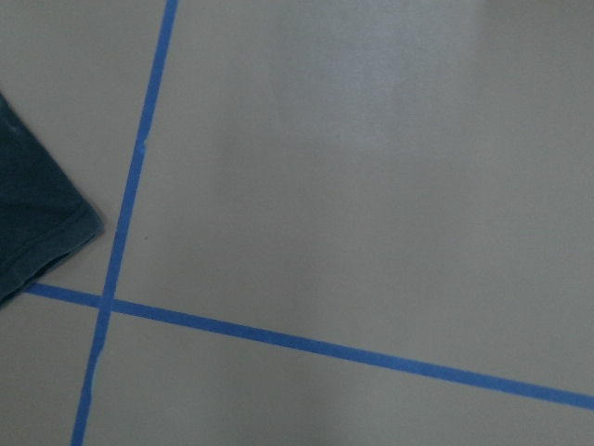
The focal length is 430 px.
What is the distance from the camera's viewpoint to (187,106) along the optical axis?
1.151 feet

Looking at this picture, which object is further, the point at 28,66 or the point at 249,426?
the point at 28,66

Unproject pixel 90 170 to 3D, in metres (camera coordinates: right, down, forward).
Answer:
(-0.170, -0.042, 0.350)

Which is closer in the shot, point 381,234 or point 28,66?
point 381,234

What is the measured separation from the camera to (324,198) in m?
0.340

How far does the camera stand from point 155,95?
1.157ft

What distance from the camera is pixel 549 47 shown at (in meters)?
0.341

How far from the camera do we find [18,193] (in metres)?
0.351

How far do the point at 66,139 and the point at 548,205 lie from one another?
1.277ft

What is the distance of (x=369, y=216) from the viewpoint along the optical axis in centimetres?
33.7

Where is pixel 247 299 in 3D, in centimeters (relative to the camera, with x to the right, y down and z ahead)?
(-4.0, 6.1, 33.7)

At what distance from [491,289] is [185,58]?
306 mm

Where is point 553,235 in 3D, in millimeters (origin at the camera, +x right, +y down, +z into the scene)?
(197, 11, 331)

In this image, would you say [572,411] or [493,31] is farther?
[493,31]

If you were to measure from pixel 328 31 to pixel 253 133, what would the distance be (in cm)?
10.3

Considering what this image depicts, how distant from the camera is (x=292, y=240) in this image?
1.110ft

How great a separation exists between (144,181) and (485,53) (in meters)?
0.293

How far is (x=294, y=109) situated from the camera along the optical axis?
34.6 centimetres

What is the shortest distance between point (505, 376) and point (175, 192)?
29.2 centimetres

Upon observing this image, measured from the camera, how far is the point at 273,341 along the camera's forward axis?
333mm

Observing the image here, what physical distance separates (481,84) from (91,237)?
33.4 centimetres
